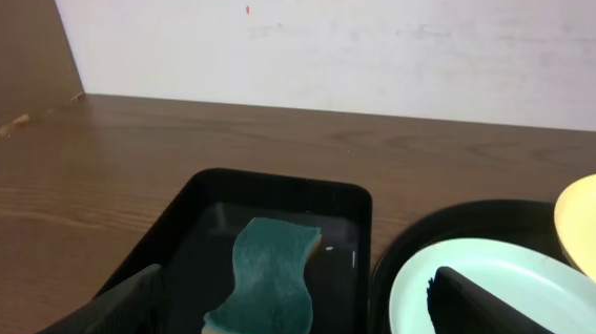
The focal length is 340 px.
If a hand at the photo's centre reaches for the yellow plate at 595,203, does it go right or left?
Right
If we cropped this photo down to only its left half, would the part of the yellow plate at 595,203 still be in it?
No
